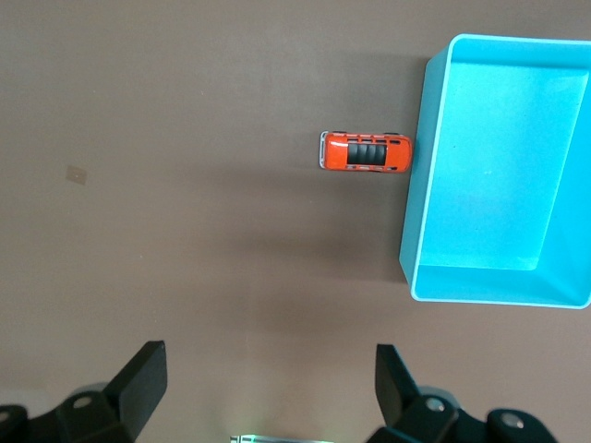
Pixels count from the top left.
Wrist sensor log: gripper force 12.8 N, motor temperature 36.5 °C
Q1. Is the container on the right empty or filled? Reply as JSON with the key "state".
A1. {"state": "empty"}

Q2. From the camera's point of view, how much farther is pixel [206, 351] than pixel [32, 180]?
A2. I'd say 8.3 centimeters.

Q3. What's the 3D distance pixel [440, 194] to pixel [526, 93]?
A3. Somewhere around 17.6 centimeters.

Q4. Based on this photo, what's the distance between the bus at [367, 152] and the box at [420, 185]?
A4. approx 8.1 centimeters

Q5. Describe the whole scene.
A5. A small orange toy vehicle sits on a plain brownish-grey surface, right beside a light blue rectangular bin. Two black gripper fingers reach in from the bottom of the view, and a small brown square mark is visible on the left.

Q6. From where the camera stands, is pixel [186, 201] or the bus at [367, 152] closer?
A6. The bus at [367, 152] is in front.

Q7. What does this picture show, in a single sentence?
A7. It shows an overhead view of an orange toy vehicle next to a blue bin, with a black gripper at the lower edge.

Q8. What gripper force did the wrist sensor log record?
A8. The recorded gripper force was 12.8 N.

